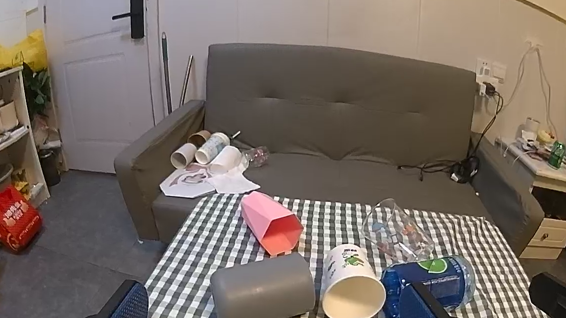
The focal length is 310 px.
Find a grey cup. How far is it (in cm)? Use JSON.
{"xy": [263, 297], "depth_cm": 30.2}
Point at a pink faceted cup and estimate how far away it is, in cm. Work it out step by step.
Location: (271, 222)
Opposite edges: (253, 234), (287, 208)
Span in pixels = √((287 − 253)² + (234 − 208)²) = 43 px
Real span ≈ 5.9 cm
Depth = focal length × real span / span in pixels = 310 × 5.9 / 43 = 42.5 cm
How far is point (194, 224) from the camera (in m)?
0.499
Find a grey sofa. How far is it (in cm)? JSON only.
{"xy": [334, 135], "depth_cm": 122.5}
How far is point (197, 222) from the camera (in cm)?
50.2
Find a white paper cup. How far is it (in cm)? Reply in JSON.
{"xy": [352, 289], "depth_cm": 32.6}
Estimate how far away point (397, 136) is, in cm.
117.2
